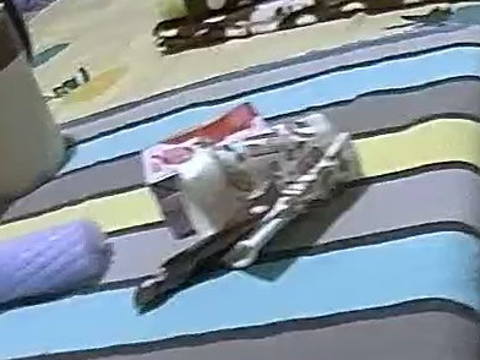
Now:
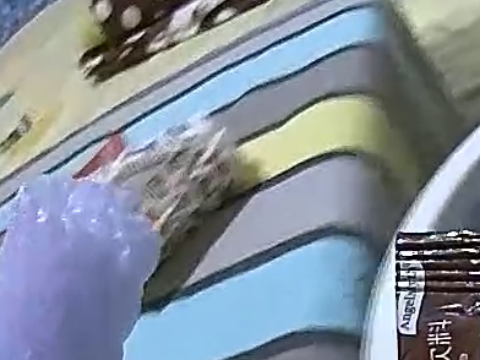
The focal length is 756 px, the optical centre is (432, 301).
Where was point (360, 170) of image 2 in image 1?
[479, 184]
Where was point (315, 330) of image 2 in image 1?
[445, 300]
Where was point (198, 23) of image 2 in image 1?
[280, 21]
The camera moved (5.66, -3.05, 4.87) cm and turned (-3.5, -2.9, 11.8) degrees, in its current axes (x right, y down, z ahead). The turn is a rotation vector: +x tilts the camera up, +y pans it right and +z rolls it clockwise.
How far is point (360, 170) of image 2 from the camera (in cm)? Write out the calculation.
Match in image 1: (479, 184)
Lens distortion: small
Corrected for the turn = (479, 184) rotated by (3.5, 2.9, -11.8) degrees = (488, 125)
Disparity in x = 488 - 360 = 128 px
Pixels from centre = 488 - 432 = 56 px
Depth = (focal length * move right - pixels from centre * move ahead) / disparity = (756 * 5.66 - 56 * 4.87) / 128 = (4278.96 - 272.72) / 128 = 4006.24 / 128 = 31.3 cm
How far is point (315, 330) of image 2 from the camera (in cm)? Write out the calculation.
Match in image 1: (445, 300)
Lens distortion: small
Corrected for the turn = (445, 300) rotated by (3.5, 2.9, -11.8) degrees = (478, 247)
Disparity in x = 478 - 315 = 163 px
Pixels from centre = 478 - 432 = 46 px
Depth = (focal length * move right - pixels from centre * move ahead) / disparity = (756 * 5.66 - 46 * 4.87) / 163 = (4278.96 - 224.02) / 163 = 4054.94 / 163 = 24.9 cm
